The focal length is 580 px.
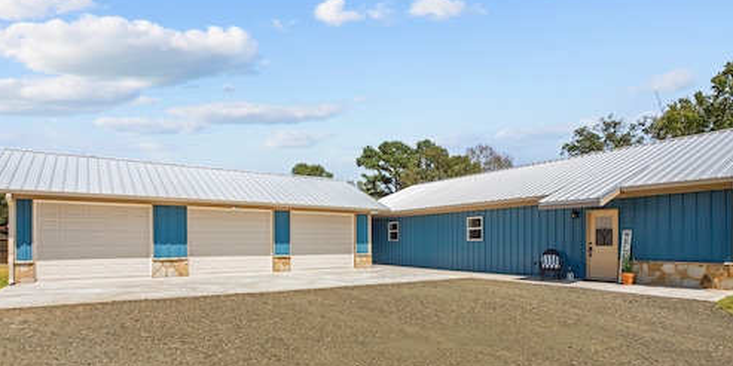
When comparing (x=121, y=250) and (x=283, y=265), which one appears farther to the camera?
(x=283, y=265)

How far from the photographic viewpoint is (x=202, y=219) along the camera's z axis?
718 inches

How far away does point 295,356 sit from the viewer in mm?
6571

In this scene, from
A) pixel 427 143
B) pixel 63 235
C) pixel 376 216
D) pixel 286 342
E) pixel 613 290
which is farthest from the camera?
pixel 427 143

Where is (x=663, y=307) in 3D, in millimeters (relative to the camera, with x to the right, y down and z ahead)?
(5191, 2170, 9912)

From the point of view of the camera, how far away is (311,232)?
817 inches

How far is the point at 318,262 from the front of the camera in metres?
20.7

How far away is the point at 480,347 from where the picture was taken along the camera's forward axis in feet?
22.6

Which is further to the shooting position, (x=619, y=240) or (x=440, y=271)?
(x=440, y=271)

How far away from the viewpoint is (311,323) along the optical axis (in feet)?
28.7

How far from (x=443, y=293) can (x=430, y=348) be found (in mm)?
5557

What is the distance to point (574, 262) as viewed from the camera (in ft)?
50.8

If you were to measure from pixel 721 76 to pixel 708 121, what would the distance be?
239cm

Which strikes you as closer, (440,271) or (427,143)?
(440,271)

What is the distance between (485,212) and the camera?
18748 millimetres

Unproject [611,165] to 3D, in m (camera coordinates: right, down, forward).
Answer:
(7.18, -0.50, 16.62)

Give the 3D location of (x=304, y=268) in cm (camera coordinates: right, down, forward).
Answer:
(-214, 295, 2037)

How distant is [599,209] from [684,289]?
122 inches

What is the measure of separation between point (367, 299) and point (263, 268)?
28.2 feet

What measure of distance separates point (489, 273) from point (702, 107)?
64.7ft

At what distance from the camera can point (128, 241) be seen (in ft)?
55.3

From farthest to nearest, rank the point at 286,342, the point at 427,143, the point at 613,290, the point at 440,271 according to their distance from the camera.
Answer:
the point at 427,143, the point at 440,271, the point at 613,290, the point at 286,342

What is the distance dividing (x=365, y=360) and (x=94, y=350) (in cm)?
326
